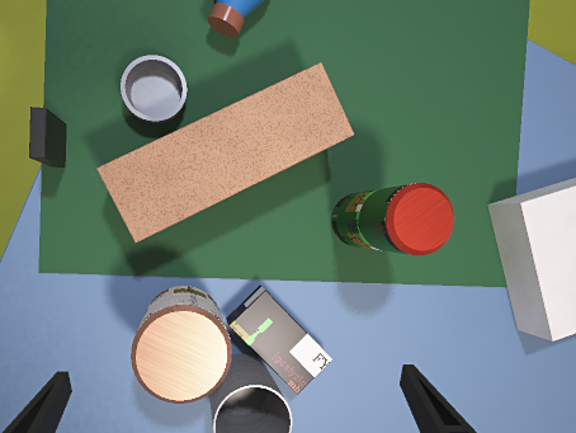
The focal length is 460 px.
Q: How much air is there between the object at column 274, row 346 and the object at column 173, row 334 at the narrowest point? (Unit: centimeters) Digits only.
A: 0.4
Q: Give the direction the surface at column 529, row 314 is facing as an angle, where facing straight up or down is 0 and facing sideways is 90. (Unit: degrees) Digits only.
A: 90
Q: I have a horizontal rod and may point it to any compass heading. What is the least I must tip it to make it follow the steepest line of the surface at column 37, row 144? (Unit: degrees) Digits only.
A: 0
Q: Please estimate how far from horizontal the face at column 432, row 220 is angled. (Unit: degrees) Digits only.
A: 0
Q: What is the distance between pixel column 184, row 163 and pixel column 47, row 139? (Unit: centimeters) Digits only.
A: 11.0
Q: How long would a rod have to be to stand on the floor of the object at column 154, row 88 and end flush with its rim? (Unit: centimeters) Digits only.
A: 2.2
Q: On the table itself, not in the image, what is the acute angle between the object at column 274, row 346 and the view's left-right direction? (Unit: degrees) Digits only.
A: 46
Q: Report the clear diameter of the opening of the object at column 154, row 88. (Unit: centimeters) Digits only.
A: 4.9
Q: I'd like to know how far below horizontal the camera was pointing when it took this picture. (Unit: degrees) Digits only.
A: 77
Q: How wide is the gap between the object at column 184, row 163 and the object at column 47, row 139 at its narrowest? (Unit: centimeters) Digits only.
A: 4.2
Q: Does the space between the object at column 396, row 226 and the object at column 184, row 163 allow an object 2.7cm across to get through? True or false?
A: True.
